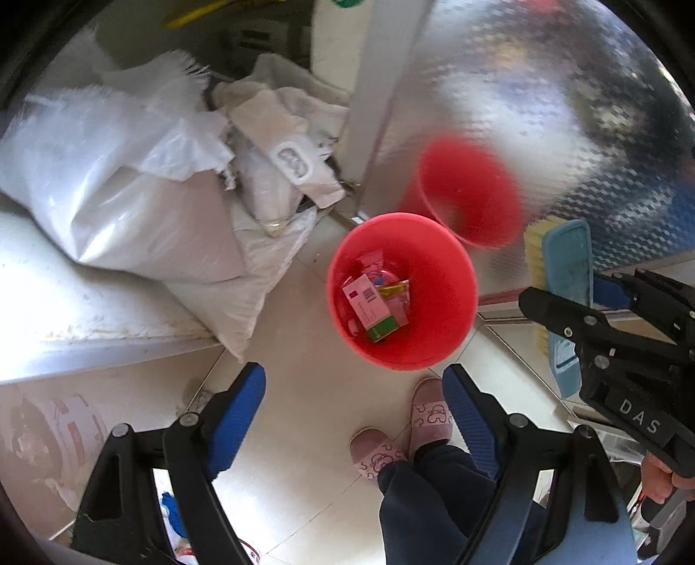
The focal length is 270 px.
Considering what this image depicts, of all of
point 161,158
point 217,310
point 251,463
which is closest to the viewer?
point 161,158

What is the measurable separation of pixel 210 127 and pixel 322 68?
14.9 centimetres

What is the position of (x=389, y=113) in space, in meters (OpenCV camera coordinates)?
(0.041, -0.193, 0.239)

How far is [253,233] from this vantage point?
427 mm

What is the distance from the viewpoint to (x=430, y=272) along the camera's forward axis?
46.8 cm

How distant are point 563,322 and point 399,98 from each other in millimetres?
245

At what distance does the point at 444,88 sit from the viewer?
17.3cm

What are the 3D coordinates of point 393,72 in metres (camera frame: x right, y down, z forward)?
(0.039, -0.202, 0.180)

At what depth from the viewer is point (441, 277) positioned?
442 millimetres

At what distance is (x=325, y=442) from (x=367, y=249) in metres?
0.44

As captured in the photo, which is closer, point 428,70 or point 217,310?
point 428,70

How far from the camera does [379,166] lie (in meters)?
0.34

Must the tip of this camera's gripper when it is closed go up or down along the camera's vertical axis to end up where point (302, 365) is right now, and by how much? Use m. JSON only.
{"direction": "down", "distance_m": 0.125}

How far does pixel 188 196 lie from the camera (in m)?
0.22

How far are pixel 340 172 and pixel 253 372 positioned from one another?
1.226 ft

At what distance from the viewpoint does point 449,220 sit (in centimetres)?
35.6

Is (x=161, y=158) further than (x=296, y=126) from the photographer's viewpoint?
No

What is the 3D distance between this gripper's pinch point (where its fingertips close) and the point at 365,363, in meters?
0.47

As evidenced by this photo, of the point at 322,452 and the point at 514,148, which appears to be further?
the point at 322,452

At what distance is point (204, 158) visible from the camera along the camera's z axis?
0.592 ft

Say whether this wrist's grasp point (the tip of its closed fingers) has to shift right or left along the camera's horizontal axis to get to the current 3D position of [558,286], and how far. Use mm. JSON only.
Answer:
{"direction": "right", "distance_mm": 126}

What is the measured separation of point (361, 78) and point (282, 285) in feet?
1.48

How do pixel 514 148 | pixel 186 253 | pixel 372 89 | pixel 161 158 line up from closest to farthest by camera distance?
pixel 161 158 → pixel 514 148 → pixel 372 89 → pixel 186 253

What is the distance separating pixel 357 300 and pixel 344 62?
1.265 ft

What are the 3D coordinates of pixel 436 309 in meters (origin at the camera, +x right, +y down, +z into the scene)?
(0.157, 0.031, 0.470)

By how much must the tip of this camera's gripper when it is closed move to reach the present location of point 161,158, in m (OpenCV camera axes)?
(-0.155, -0.145, 0.027)

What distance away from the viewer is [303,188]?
0.39 meters
